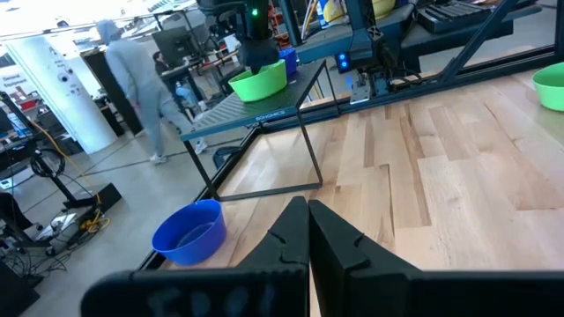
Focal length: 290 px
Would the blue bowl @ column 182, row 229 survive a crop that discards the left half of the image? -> No
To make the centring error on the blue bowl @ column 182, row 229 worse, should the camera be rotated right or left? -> Right
